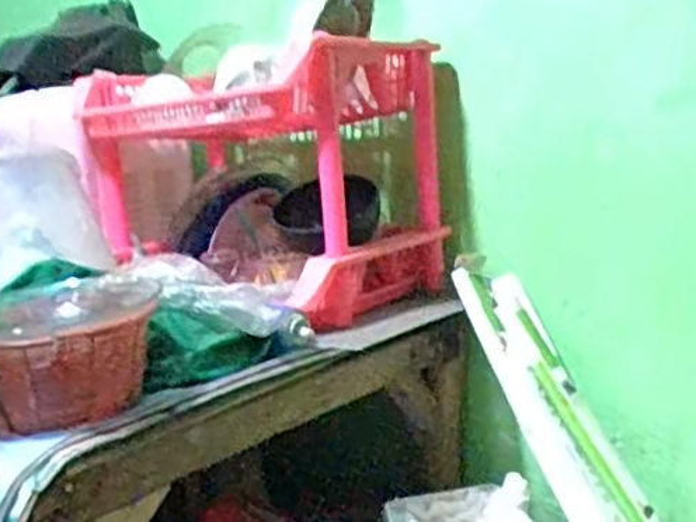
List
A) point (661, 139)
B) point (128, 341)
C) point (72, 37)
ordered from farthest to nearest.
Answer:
point (72, 37), point (661, 139), point (128, 341)

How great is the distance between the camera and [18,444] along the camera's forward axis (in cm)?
70.3

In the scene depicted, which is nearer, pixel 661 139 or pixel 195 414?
pixel 195 414

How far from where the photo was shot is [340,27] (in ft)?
3.33

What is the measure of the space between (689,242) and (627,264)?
80mm

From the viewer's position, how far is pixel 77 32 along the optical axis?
4.007ft

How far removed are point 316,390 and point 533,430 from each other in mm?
300

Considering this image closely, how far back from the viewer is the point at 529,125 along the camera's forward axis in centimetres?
107.7

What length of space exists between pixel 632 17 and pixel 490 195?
0.29m

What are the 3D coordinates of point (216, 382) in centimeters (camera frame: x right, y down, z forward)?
(-13.3, 12.4, 83.4)

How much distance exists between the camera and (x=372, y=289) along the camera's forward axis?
1.05 m

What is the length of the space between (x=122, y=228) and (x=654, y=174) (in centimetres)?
75.6

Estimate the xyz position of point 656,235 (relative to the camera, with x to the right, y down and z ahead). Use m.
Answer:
(0.384, -0.032, 1.030)

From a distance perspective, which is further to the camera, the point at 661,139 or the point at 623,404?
the point at 623,404

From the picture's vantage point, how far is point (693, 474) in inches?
41.70

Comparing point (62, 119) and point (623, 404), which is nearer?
point (623, 404)

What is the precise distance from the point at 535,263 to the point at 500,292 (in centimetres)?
6.6

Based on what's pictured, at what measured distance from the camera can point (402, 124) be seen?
49.07 inches

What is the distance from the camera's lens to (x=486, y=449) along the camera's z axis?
48.70 inches

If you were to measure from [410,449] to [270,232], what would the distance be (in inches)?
14.19

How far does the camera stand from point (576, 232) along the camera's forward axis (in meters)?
1.08

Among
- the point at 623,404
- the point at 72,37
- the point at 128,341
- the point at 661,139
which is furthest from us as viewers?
the point at 72,37

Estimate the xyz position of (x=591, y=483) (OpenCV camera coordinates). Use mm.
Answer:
(296, 271, 1005)
